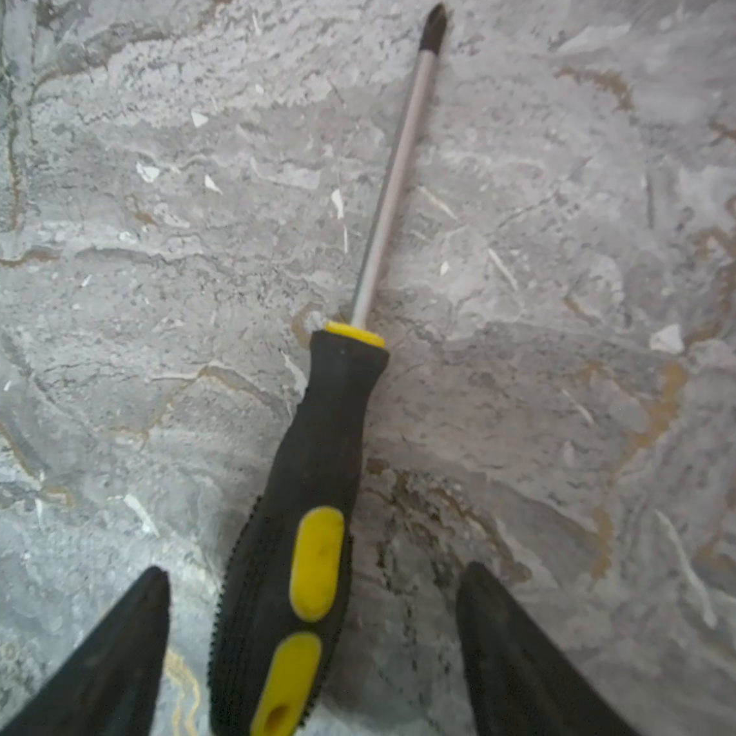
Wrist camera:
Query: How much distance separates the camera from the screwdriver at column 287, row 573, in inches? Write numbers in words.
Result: Three inches.
